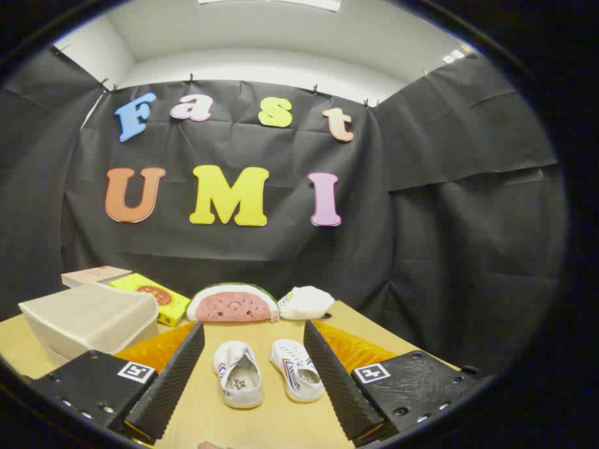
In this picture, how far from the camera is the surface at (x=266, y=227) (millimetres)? Looks like 957 mm.
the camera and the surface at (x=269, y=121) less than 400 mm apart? no
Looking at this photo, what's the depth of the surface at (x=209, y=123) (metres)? Maybe 0.909 m.
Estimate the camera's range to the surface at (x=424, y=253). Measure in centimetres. Maybe 86.5 cm.
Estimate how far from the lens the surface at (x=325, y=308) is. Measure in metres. Maybe 0.635 m.
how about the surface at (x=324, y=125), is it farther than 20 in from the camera yes
